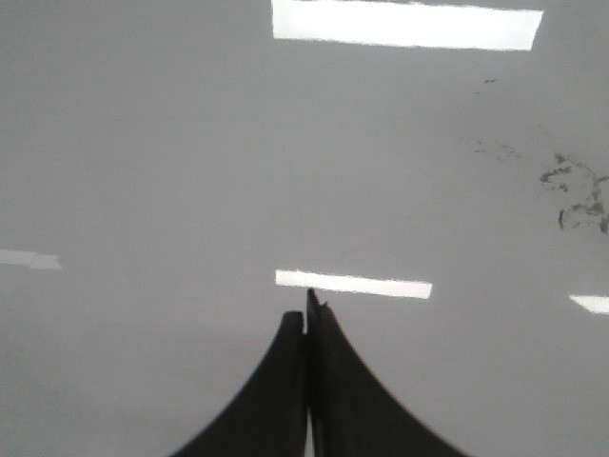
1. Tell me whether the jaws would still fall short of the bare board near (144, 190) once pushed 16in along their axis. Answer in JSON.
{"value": false}
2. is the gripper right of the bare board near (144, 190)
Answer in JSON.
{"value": true}
